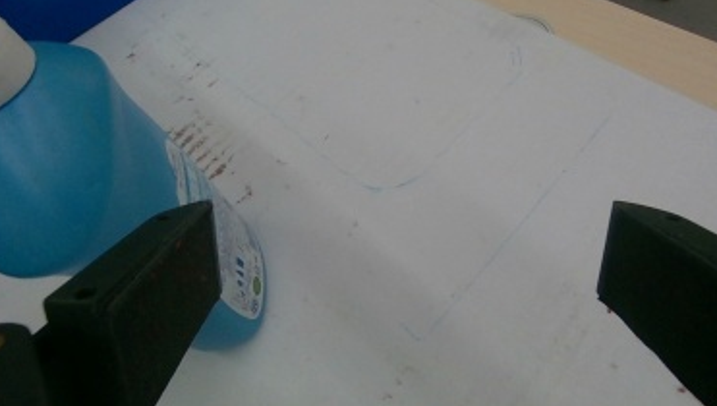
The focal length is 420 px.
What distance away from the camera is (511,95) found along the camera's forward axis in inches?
12.32

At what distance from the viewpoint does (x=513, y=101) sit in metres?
0.31

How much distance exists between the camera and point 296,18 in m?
0.39

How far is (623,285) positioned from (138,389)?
93mm

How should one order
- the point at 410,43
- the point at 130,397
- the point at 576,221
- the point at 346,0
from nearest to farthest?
the point at 130,397 → the point at 576,221 → the point at 410,43 → the point at 346,0

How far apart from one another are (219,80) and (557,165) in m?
0.28

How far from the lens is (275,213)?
11.57 inches

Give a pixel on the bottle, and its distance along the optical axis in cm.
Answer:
(66, 173), 12.8 cm

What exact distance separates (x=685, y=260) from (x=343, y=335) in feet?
0.66

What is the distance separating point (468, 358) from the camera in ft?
0.76

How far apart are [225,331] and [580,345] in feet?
0.63

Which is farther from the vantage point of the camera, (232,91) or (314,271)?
(232,91)

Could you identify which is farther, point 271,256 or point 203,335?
point 271,256

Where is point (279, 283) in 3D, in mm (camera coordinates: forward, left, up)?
(269, 50, -51)

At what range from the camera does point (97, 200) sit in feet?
0.43

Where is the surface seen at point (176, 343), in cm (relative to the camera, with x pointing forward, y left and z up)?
(7.5, 3.2, -2.5)

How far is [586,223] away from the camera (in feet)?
0.85

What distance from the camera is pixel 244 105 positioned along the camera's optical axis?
0.35 metres
